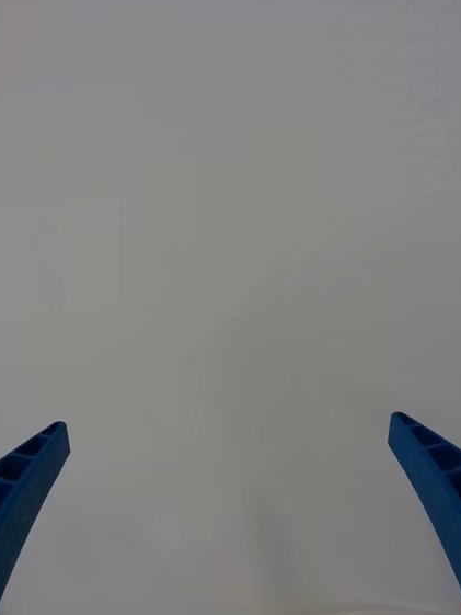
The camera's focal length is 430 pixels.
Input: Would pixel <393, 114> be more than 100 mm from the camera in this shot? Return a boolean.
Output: True
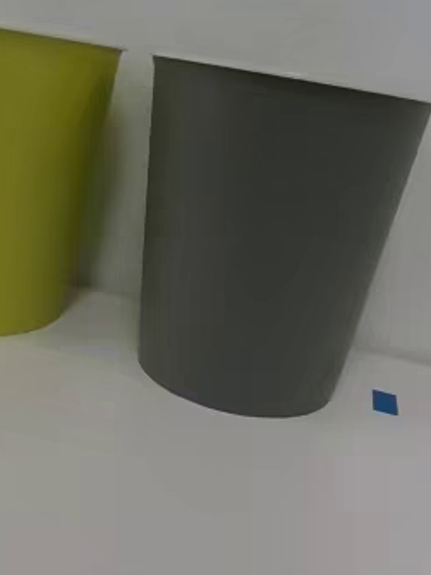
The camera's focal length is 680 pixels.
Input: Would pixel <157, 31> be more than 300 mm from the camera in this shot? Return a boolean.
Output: True
